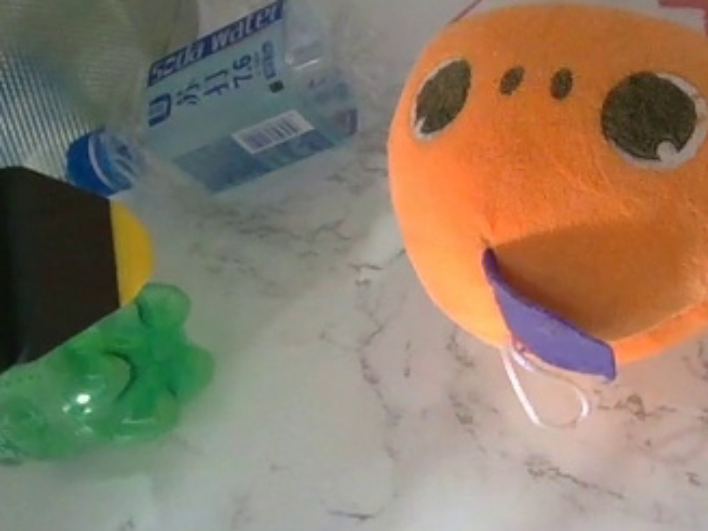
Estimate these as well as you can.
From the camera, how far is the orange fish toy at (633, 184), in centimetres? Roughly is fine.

roughly 19 cm

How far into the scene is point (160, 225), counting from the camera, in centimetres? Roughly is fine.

roughly 41 cm

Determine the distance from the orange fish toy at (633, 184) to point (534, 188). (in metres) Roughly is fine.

roughly 0.02 m

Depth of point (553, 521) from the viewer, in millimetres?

roughly 247 mm

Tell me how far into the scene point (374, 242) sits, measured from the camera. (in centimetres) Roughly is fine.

roughly 33 cm

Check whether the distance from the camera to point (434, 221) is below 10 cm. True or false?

false

